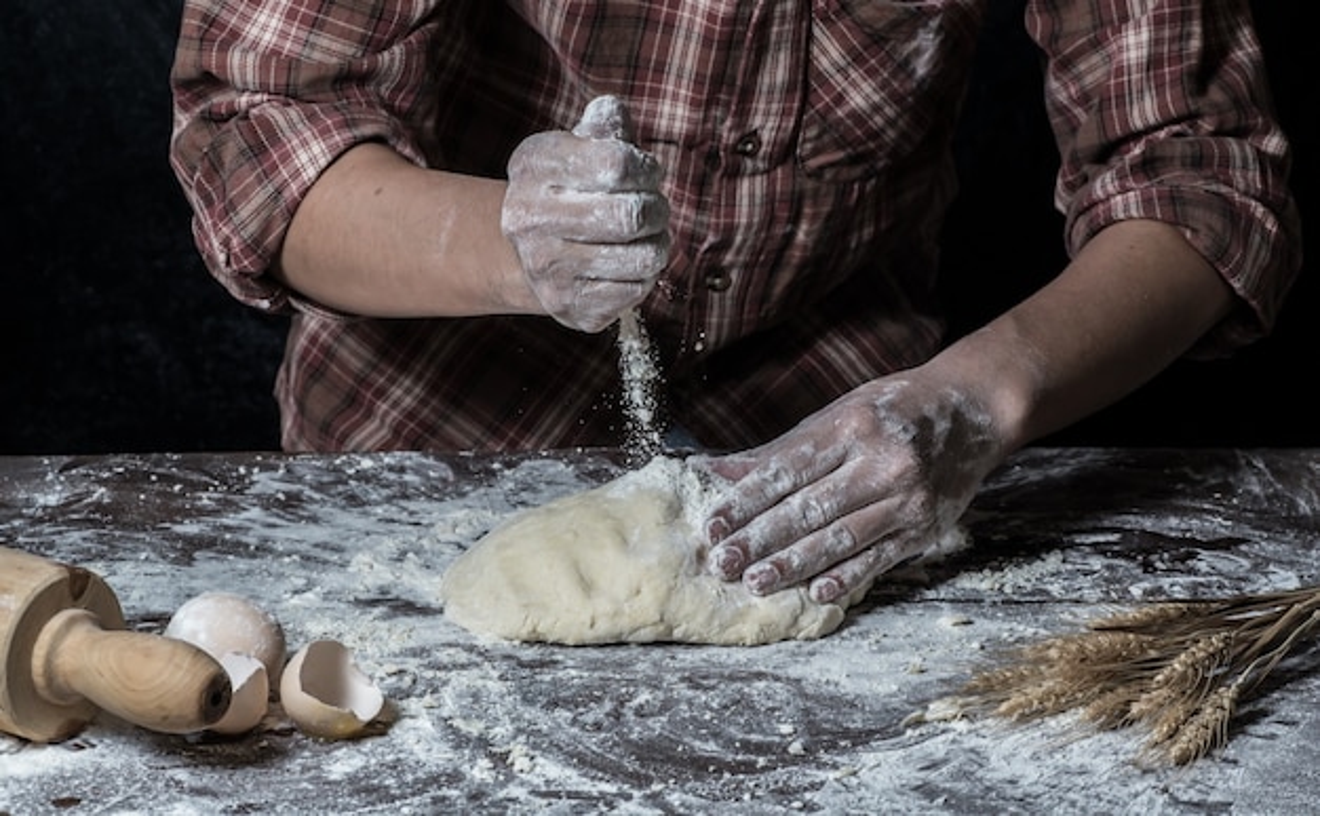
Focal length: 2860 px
**Question:** What's the camera depth reading for the broken egg shell half at (230, 629), in m?
**Answer:** 1.31

**Question:** How far away does the raw bread dough sit from the point where this was shot, in m?
**Answer:** 1.40

**Question:** At what distance from the camera does the rolling pin handle appear, in m?
**Answer:** 1.21

**Question:** distance camera the surface at (650, 123)
In m, please.
**Answer:** 1.63

**Question:** Under 2 meters from the camera, the surface at (690, 146)?
**Answer:** Yep.

**Question:** Report the point-to-point distance between the broken egg shell half at (230, 629) and the rolling pin handle at (129, 673). In m, please.
**Answer:** 0.10

